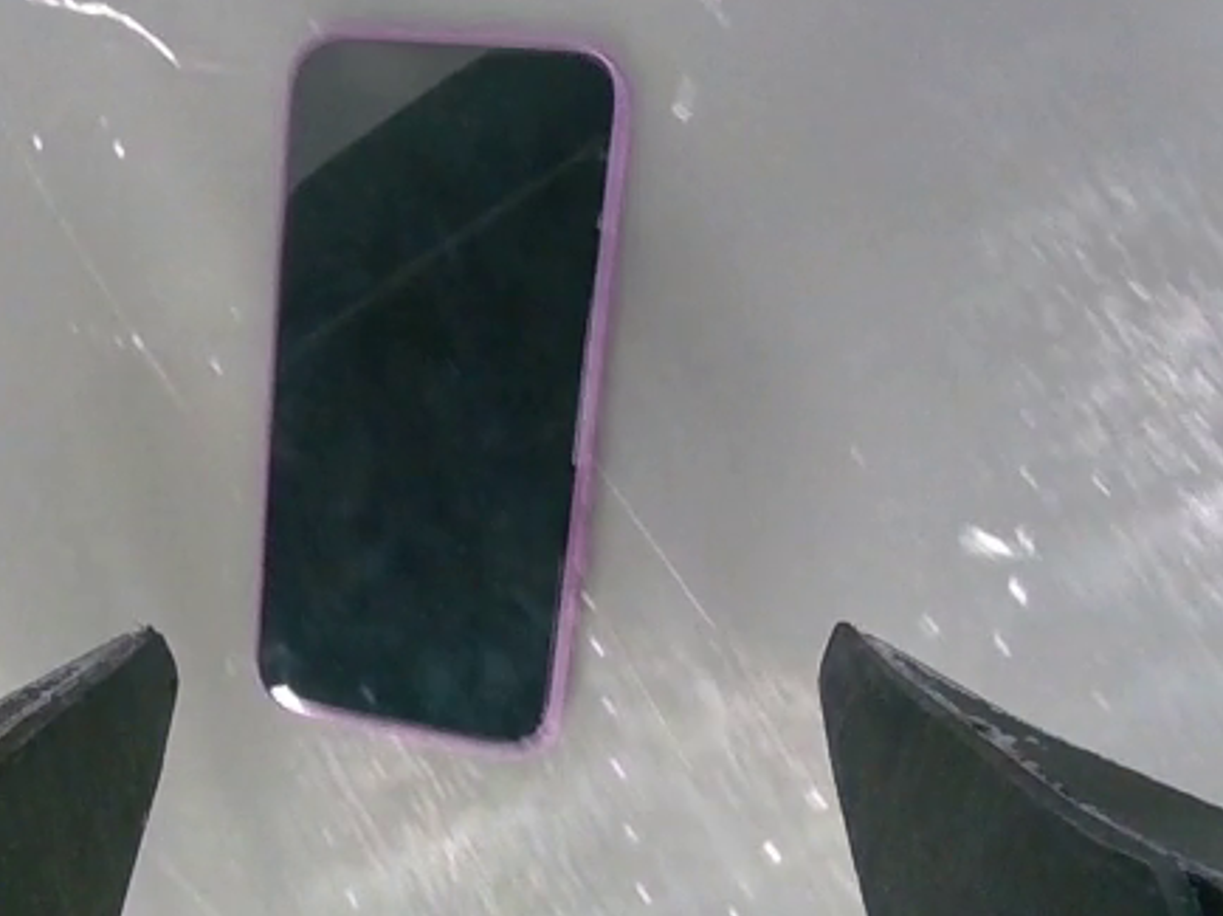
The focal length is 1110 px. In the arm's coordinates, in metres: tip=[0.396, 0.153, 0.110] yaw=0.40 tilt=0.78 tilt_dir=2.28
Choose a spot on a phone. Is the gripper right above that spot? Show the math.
Phone: at (452, 162)
Spot straight below the gripper: (623, 546)
Error right in the image ~ -0.035 m
Error up in the image ~ 0.079 m
Image right, in the arm's axes = (cos(yaw), sin(yaw)) = (cos(0.40), sin(0.40)) = (0.921, 0.389)
Image up, in the arm's axes = (-sin(yaw), cos(yaw)) = (-0.389, 0.921)
Move = error right * image right + error up * image up = -0.035 * (0.921, 0.389) + 0.079 * (-0.389, 0.921) = (-0.063, 0.059) m
Target = tip + move = (0.396, 0.153) + (-0.063, 0.059) = (0.333, 0.212) m
Length of the move = sqrt((-0.063)**2 + 0.059**2) = 0.086 m
Lined up (within 0.02 m)? 0.086 >= 0.02, so no
